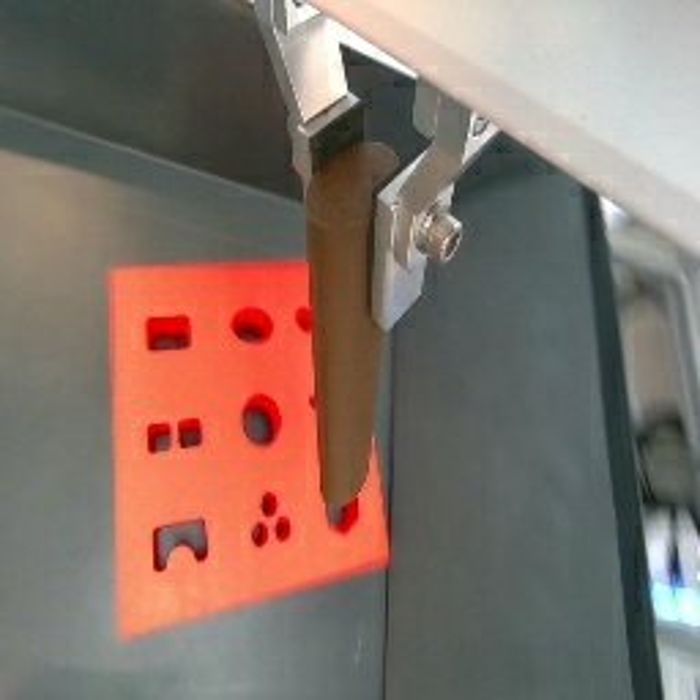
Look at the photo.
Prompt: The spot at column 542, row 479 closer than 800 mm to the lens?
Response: yep

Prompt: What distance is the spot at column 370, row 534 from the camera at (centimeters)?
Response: about 39.8 cm

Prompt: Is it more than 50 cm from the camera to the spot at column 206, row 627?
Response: nope

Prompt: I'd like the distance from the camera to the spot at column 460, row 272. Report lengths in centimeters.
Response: about 48.3 cm

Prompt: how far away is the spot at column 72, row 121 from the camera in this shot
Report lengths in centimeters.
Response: about 43.5 cm

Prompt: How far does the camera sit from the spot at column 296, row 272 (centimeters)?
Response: about 43.4 cm

